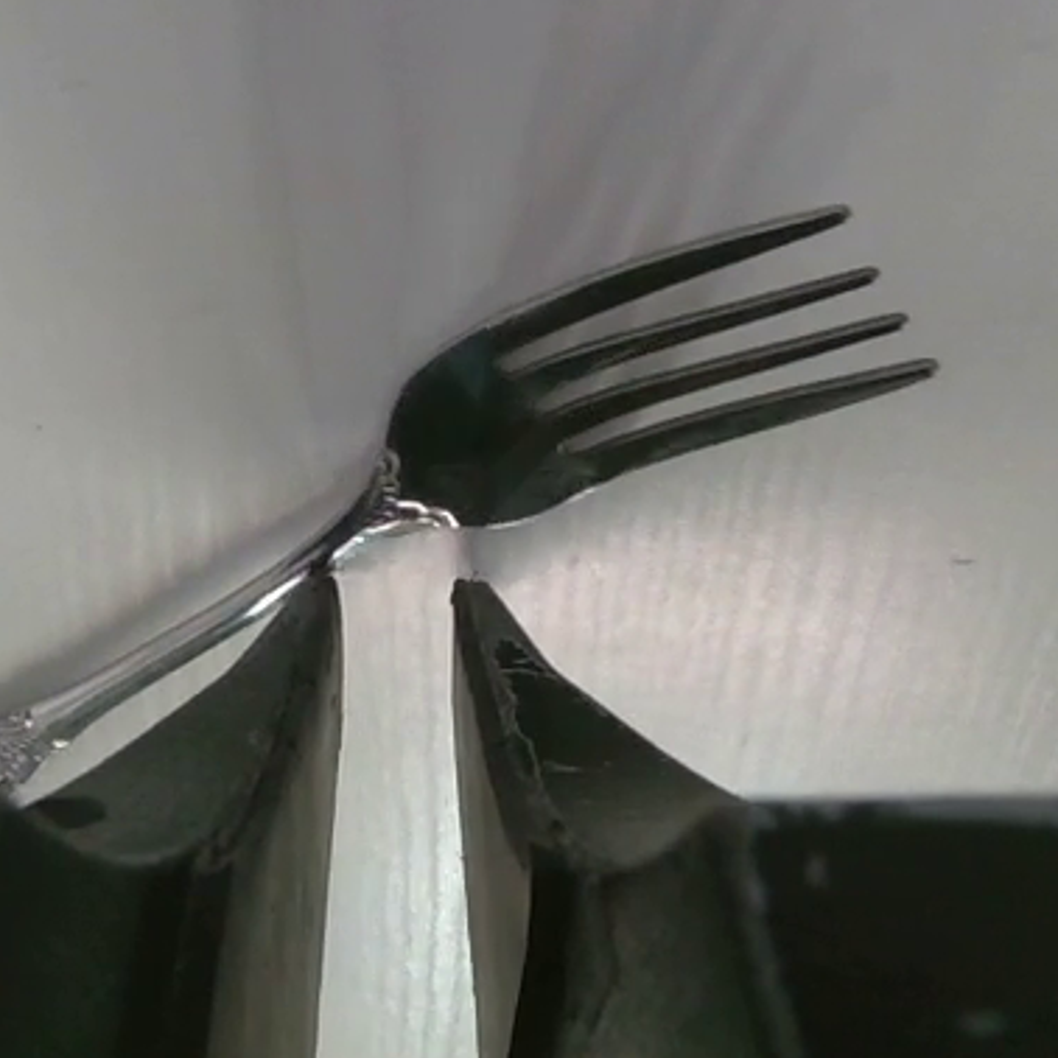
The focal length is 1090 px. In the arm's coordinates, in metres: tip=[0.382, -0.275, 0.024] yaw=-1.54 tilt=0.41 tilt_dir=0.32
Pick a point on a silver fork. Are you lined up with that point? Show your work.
Silver fork: at (485, 449)
Going straight down, the gripper lands at: (398, 581)
Gap right in the picture ≈ 0.013 m
Gap up in the picture ≈ 0.023 m
Picture right, in the arm's axes = (cos(yaw), sin(yaw)) = (cos(-1.54), sin(-1.54)) = (0.031, -1.000)
Picture up, in the arm's axes = (-sin(yaw), cos(yaw)) = (1.000, 0.031)
Move = gap right × picture right + gap up × picture up = 0.013 × (0.031, -1.000) + 0.023 × (1.000, 0.031) = (0.023, -0.012) m
Goal = tip + move = (0.382, -0.275) + (0.023, -0.012) = (0.405, -0.287) m
Distance to move = √(0.023² + (-0.012)²) = 0.026 m
Lined up (within 0.02 m)? 0.026 ≥ 0.02, so no
